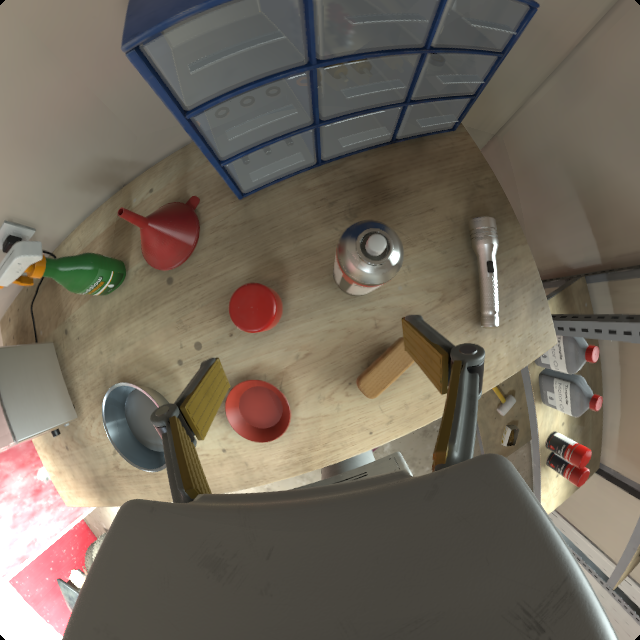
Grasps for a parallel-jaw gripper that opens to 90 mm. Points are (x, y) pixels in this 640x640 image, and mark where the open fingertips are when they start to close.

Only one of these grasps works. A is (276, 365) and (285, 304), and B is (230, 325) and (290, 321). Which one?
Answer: B

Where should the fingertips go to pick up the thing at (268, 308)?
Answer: [[255, 338], [262, 277]]

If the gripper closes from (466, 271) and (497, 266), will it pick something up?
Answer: Yes

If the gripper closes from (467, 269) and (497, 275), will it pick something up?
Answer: Yes

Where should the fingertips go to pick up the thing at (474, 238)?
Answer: [[465, 259], [497, 258]]

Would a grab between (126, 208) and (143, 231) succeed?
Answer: Yes

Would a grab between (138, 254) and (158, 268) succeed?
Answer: No

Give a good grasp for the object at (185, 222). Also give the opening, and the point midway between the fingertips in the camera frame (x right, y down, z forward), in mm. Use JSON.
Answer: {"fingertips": [[134, 232], [144, 208]], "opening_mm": 35, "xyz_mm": [-236, -130, 282]}

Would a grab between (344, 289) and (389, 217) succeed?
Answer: Yes

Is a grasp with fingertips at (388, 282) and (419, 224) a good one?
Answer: No

